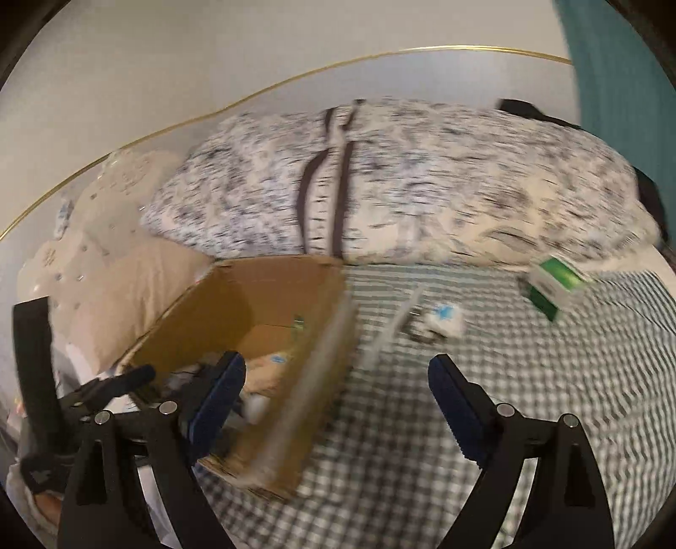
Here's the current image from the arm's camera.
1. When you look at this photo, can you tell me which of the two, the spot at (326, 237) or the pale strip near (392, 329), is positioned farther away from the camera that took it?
spot at (326, 237)
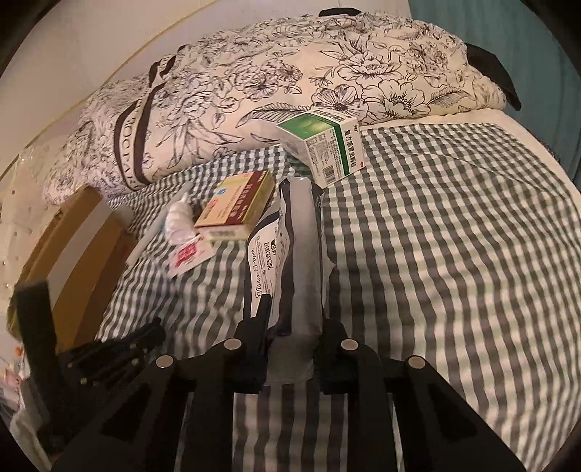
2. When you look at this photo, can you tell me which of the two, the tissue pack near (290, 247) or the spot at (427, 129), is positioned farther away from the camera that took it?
spot at (427, 129)
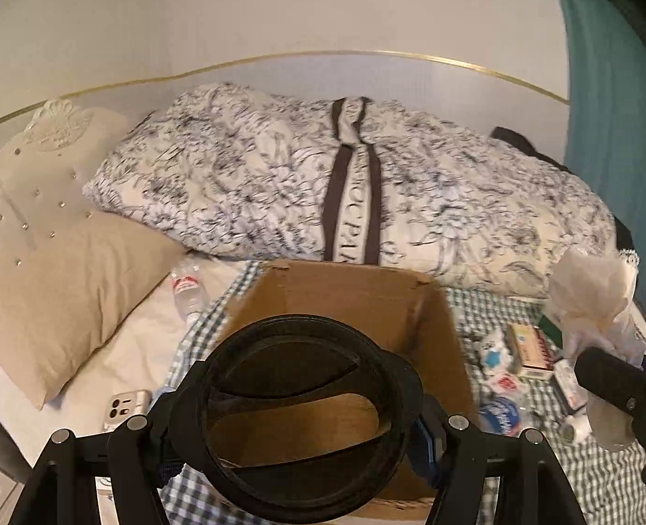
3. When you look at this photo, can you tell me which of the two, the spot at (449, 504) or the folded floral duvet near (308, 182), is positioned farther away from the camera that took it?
folded floral duvet near (308, 182)
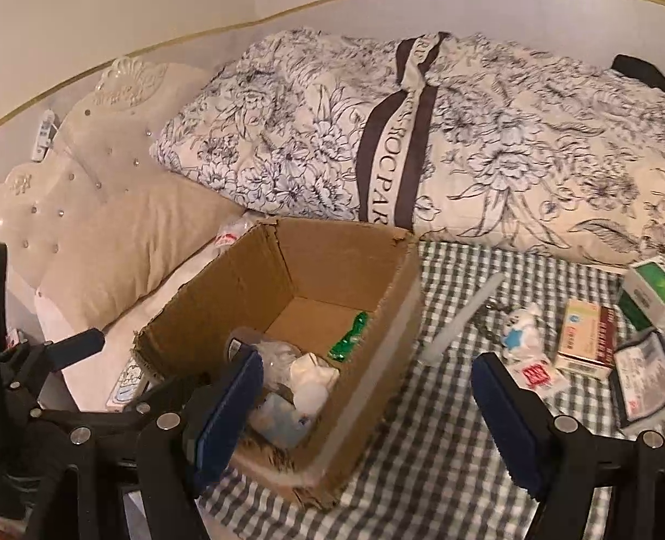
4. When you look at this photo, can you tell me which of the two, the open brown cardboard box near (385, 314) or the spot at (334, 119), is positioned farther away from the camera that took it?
spot at (334, 119)
